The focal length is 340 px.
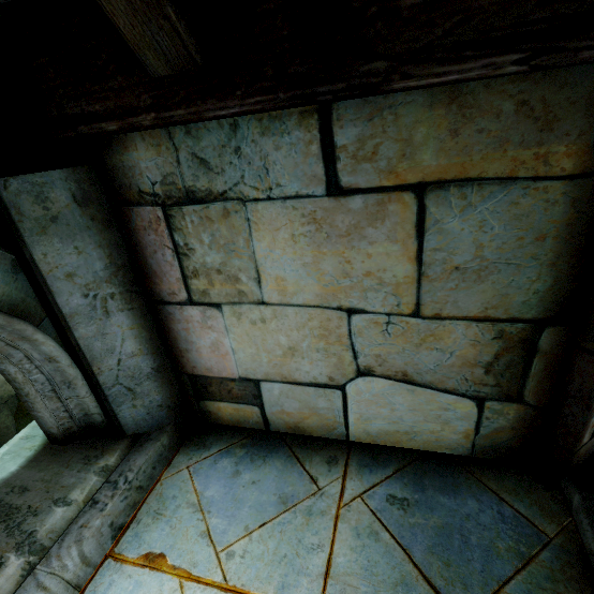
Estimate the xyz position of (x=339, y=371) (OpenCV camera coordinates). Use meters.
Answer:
(0.19, 0.33, 1.52)

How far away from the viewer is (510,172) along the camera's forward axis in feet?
3.28

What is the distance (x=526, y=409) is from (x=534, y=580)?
0.57 meters

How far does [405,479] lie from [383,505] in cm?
16

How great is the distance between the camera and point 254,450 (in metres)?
1.73

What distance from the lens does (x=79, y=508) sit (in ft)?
4.57

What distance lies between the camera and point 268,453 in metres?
1.71

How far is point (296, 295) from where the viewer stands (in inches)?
54.9

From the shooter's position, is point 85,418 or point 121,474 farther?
point 85,418

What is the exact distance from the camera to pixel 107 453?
1.61 meters

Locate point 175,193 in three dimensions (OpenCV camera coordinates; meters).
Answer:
(-0.46, -0.39, 1.34)

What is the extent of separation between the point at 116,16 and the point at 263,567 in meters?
1.80

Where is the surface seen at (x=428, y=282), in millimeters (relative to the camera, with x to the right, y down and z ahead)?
(470, -50, 1217)

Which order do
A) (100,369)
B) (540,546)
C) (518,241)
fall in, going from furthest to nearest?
(100,369)
(540,546)
(518,241)

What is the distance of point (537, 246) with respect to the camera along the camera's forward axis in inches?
42.0

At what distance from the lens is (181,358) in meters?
1.76

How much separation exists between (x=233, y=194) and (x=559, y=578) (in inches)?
68.0

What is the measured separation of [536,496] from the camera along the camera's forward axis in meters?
1.33

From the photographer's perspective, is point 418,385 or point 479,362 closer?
point 479,362

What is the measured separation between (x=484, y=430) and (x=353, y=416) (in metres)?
0.57

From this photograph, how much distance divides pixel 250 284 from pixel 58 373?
0.96 meters

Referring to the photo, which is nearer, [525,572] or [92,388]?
[525,572]

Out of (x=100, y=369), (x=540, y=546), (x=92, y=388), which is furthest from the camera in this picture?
(x=92, y=388)
